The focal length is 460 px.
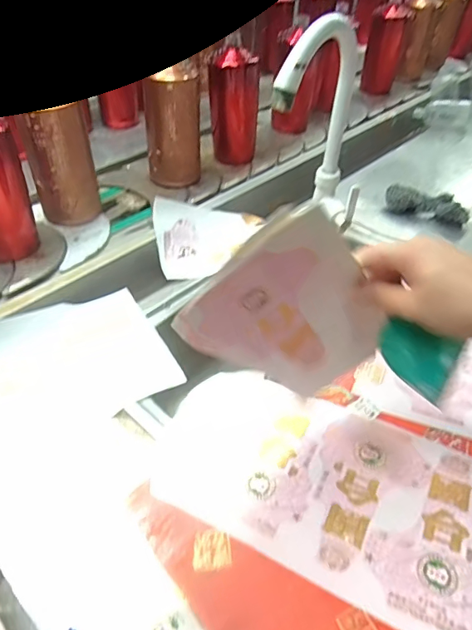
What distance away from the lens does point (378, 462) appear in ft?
1.396

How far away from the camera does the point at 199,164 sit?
755 mm

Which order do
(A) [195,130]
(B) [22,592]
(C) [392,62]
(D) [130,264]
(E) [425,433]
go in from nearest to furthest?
(B) [22,592] < (E) [425,433] < (D) [130,264] < (A) [195,130] < (C) [392,62]

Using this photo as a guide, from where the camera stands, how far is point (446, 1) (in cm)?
104.4

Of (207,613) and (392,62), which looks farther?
(392,62)

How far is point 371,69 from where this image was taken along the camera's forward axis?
1034mm

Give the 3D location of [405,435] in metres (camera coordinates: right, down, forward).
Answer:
(0.163, 0.116, 0.447)

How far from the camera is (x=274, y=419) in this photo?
46.3 centimetres

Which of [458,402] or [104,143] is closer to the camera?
[458,402]

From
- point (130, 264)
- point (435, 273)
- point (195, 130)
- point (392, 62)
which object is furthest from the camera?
point (392, 62)

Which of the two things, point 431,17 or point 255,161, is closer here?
point 255,161

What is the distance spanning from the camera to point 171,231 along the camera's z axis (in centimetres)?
65.0

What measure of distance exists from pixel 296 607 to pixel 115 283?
40.8 centimetres

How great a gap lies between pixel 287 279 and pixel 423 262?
94 millimetres

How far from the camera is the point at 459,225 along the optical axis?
74.3 cm

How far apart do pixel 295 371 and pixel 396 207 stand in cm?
46.3

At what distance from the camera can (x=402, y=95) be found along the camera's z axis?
1.045 meters

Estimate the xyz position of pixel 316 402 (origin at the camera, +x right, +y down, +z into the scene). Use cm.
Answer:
(8.3, 9.0, 47.8)

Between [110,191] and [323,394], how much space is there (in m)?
0.485

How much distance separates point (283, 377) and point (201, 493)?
124mm

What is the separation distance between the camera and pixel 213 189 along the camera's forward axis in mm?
751

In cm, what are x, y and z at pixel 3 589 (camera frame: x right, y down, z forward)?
(-17.7, 20.9, 35.3)

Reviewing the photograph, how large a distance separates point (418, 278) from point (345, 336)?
0.089 meters
